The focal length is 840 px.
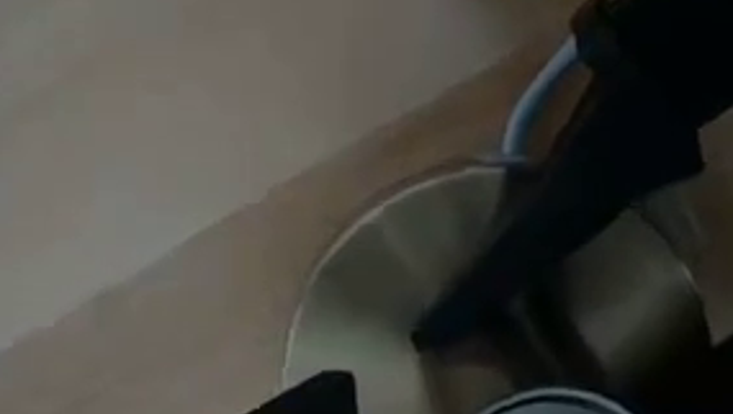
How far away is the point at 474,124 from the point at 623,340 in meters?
0.06

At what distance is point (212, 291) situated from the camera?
0.688ft

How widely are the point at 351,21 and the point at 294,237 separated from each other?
53 mm

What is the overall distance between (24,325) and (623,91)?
15.3 centimetres

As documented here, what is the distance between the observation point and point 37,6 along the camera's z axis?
20.3 centimetres

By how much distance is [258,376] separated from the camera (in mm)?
211

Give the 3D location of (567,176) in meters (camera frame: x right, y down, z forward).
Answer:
(0.036, -0.006, 0.147)

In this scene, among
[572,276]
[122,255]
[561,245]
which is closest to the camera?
[561,245]

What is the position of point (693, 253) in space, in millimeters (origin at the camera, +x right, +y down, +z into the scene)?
(83, 12, 202)

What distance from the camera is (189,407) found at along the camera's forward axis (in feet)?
0.70

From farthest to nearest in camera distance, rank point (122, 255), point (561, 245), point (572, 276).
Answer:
1. point (122, 255)
2. point (572, 276)
3. point (561, 245)

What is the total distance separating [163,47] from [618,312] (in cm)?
12.1

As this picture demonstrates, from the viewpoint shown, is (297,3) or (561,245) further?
(297,3)

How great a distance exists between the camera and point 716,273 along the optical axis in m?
0.20

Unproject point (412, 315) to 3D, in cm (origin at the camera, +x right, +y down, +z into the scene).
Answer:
(1.1, 2.5, 19.5)

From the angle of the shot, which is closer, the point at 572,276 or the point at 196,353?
the point at 572,276

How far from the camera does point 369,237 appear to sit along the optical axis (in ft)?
0.65

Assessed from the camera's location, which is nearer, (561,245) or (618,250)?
(561,245)

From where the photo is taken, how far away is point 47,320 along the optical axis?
0.21m

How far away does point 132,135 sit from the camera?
0.21 meters

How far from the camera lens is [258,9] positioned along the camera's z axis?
0.20m

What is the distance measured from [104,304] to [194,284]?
0.071 ft

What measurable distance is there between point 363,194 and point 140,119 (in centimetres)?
5.4
